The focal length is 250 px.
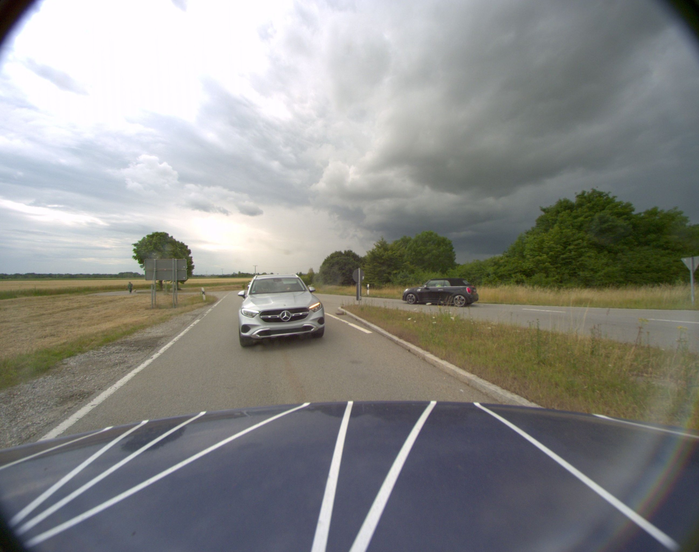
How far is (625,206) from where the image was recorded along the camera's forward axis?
22.3 m

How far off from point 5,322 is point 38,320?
0.96 m

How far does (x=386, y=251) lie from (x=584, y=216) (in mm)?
19312

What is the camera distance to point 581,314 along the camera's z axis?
32.2 feet

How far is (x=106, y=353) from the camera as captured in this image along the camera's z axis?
587cm

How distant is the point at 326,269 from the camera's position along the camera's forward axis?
4685 cm

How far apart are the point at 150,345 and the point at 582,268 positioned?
2966 centimetres

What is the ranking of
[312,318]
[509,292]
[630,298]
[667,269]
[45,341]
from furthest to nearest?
[667,269] → [509,292] → [630,298] → [45,341] → [312,318]

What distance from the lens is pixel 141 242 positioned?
3219 cm

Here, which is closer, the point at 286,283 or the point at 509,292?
the point at 286,283

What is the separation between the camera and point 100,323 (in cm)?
1041

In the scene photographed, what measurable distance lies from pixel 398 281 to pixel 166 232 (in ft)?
108

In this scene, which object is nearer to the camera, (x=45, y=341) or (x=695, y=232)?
(x=45, y=341)

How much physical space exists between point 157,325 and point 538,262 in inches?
1113

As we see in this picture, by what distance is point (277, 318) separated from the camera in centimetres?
498

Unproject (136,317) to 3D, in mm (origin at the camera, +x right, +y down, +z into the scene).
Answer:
(-10415, 1871, 11951)

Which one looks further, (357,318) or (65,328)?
(65,328)

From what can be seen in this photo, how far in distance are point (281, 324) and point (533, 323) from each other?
823 centimetres

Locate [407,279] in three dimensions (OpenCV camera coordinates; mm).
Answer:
(6376, 113, 27477)

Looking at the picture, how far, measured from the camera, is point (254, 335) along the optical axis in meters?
4.87

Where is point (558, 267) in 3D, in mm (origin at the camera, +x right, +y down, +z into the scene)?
(18974, -1027, 22441)

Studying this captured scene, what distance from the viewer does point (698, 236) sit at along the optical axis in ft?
73.1

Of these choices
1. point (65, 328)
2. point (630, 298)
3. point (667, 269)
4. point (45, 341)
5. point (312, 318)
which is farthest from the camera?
point (667, 269)
